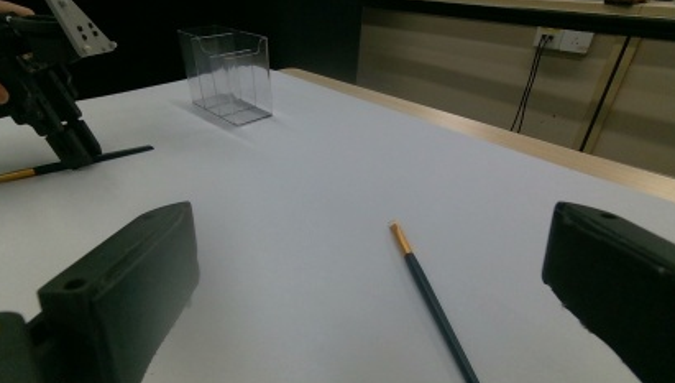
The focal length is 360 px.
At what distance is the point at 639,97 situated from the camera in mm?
1166

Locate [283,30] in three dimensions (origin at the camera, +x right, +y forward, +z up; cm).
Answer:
(-16.9, 110.5, 50.2)

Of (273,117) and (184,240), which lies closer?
(184,240)

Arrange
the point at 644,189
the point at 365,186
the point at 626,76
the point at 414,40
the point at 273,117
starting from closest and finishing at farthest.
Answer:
the point at 365,186
the point at 644,189
the point at 273,117
the point at 626,76
the point at 414,40

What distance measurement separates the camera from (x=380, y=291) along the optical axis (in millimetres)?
230

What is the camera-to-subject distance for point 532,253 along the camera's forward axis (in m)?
0.260

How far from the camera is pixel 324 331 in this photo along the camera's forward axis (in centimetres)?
20.5

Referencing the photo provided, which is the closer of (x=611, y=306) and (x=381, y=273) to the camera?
(x=611, y=306)

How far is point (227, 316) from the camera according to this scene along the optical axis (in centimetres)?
21.4

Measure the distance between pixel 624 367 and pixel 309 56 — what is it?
1208 millimetres

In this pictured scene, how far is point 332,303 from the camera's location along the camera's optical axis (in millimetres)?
222

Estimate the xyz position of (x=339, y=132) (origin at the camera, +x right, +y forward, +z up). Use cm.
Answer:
(0.2, 44.0, 7.3)

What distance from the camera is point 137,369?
65 millimetres

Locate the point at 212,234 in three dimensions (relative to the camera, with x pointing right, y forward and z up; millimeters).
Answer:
(-97, 277, -33)

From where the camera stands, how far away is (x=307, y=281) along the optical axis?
0.777ft

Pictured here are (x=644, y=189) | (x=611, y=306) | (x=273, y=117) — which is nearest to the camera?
(x=611, y=306)

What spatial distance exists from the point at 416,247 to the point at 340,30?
3.959ft

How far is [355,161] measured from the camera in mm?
379

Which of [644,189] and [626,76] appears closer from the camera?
[644,189]

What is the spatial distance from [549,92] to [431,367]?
1425 mm

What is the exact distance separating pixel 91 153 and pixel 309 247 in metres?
0.268

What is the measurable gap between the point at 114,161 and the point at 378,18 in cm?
154.1

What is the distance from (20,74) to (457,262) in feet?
1.261
